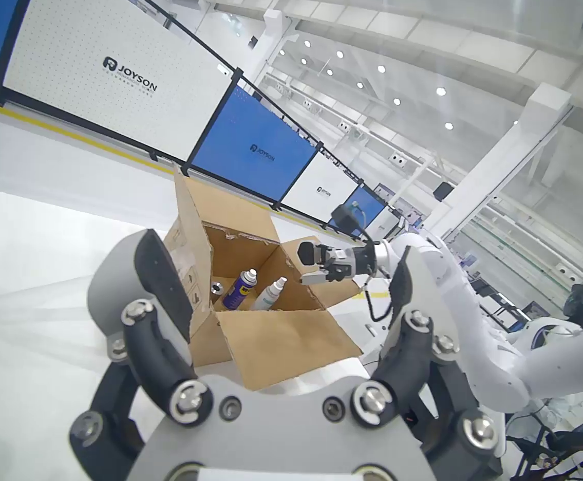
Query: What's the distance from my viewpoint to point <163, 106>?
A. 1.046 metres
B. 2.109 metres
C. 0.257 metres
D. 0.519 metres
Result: B
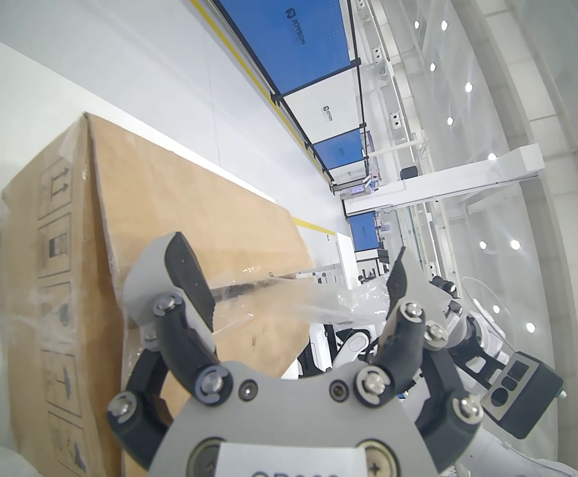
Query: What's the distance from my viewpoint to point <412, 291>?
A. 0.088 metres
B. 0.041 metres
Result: A
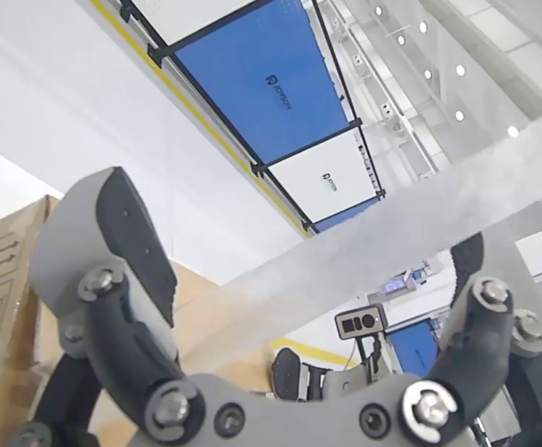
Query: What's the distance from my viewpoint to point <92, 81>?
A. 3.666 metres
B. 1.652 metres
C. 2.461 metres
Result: B
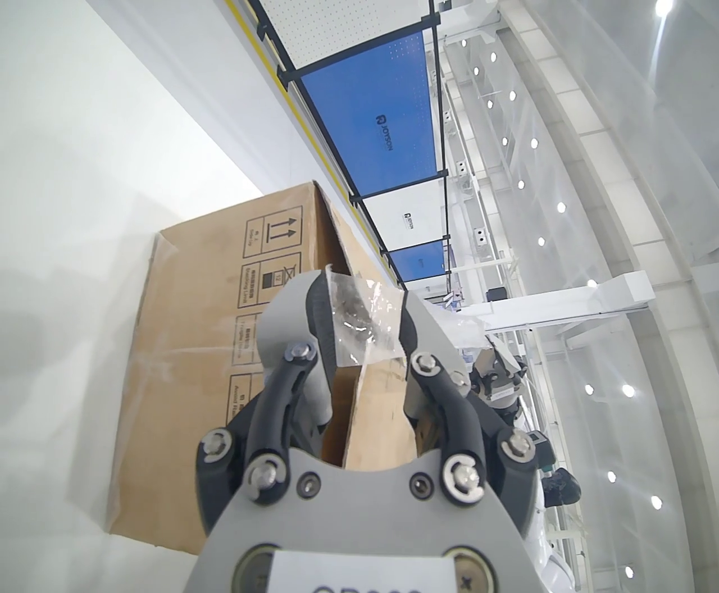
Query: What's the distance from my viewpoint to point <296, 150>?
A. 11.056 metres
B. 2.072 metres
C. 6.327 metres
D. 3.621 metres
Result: B
